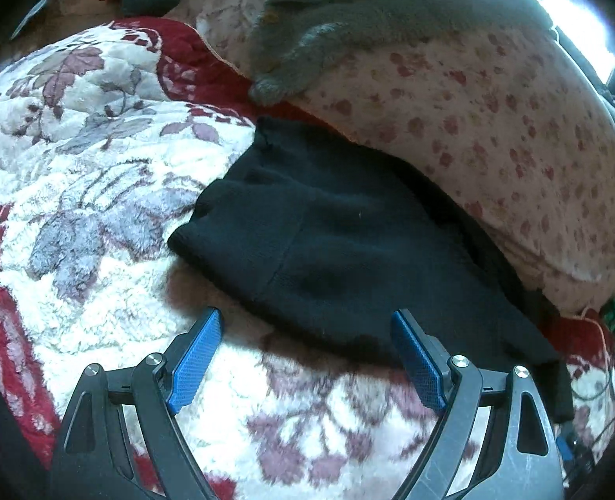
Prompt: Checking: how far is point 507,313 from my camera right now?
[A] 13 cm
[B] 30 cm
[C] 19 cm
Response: C

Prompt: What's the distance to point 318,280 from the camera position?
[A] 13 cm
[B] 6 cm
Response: A

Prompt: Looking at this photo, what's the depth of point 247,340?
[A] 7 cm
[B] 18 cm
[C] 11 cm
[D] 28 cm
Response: C

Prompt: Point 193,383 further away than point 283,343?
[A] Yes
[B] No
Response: B

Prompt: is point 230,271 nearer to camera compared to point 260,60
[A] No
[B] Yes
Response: B

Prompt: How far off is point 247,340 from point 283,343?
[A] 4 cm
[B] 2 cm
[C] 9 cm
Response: B

